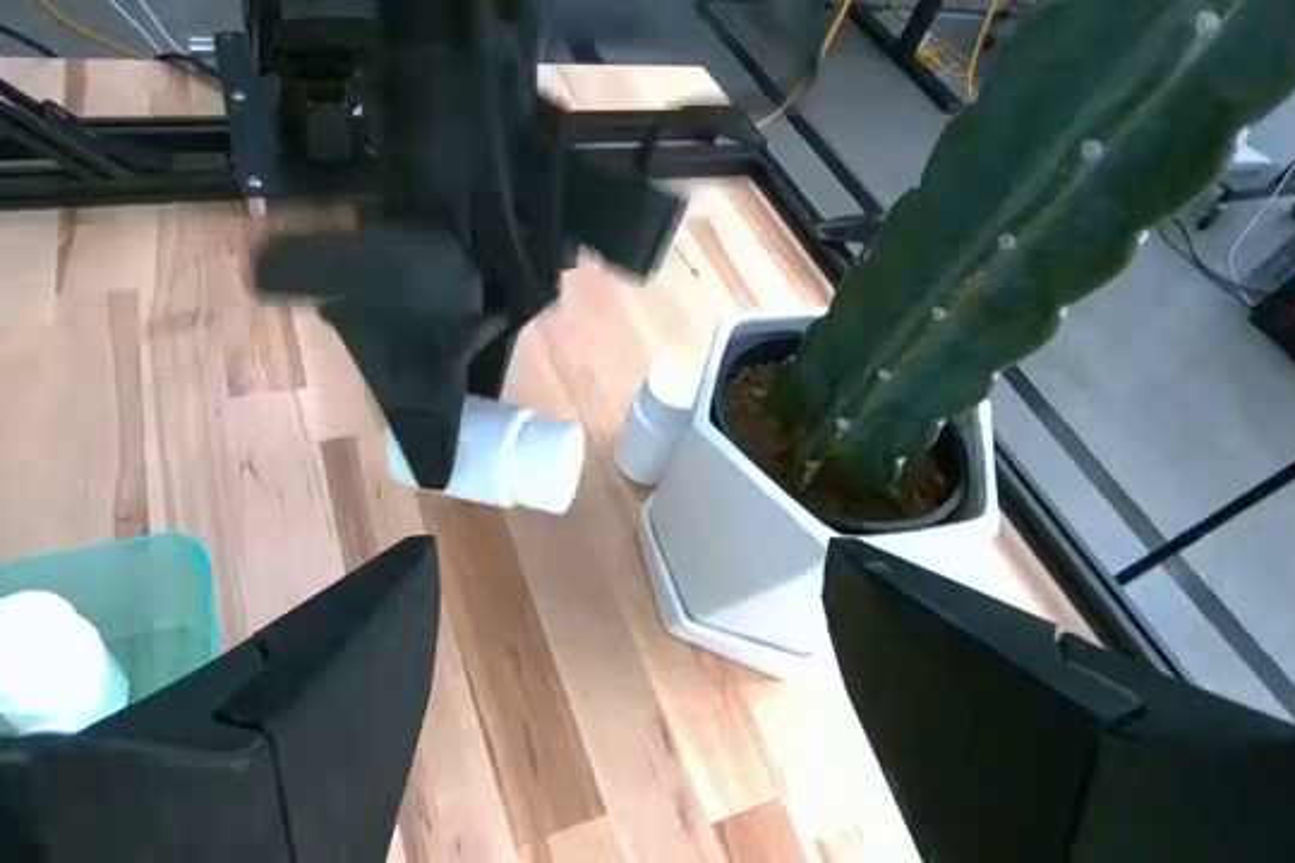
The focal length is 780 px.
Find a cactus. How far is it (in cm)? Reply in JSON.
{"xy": [1087, 145], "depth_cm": 20.8}
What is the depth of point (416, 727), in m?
0.093
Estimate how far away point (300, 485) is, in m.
0.416
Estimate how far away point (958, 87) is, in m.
2.985
